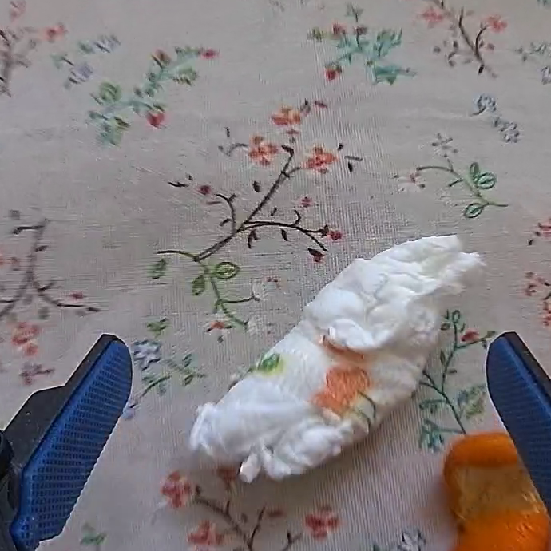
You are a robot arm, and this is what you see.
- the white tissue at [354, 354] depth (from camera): 12 centimeters
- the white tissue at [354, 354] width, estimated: 4 centimeters
